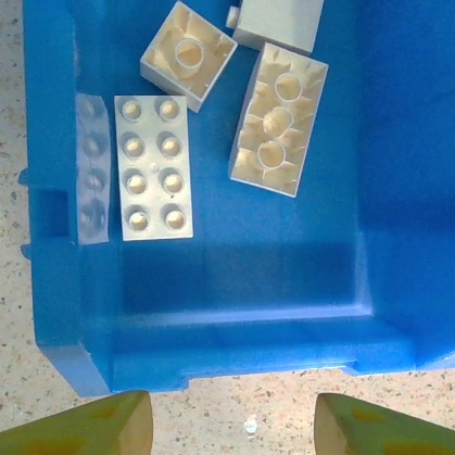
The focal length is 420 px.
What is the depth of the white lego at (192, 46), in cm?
18.4
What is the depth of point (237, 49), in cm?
21.1
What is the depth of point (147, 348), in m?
0.17
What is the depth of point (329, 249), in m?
0.23
